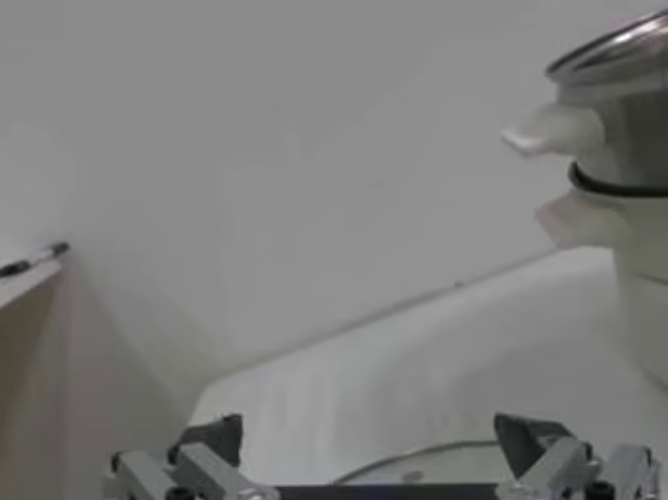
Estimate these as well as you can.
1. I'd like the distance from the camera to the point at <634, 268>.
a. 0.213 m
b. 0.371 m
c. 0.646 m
b.
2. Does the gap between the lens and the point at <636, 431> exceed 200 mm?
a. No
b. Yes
b.
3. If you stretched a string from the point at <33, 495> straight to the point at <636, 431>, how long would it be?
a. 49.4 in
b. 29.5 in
b.
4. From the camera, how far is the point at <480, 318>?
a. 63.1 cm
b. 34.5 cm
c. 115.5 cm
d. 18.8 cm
a.
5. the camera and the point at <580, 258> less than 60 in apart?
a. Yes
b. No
a.
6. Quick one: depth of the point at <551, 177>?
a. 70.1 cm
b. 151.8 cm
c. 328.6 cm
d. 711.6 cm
a.
